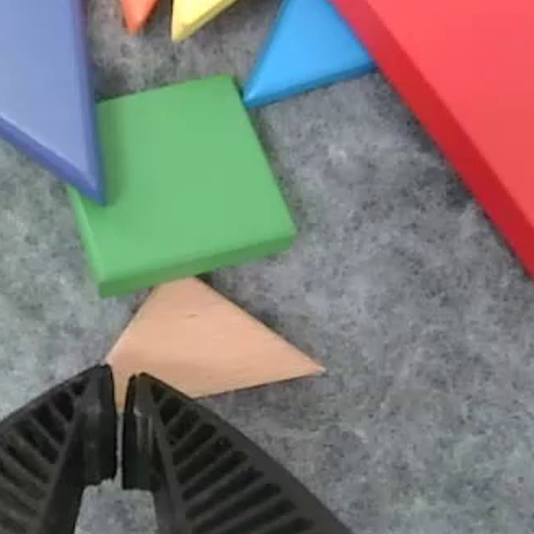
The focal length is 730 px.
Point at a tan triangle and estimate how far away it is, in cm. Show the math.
Pixel: (189, 339)
Opposite edges: (198, 280), (220, 393)
Span in the image = √((220 − 198)² + (393 − 280)²) = 115 px
Actual span ≈ 2.0 cm
Distance = focal length × actual span ÷ span in the image = 730 × 2.0 ÷ 115 = 12.7 cm
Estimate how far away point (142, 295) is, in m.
0.137
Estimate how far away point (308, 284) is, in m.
0.142
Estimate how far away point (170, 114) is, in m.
0.132
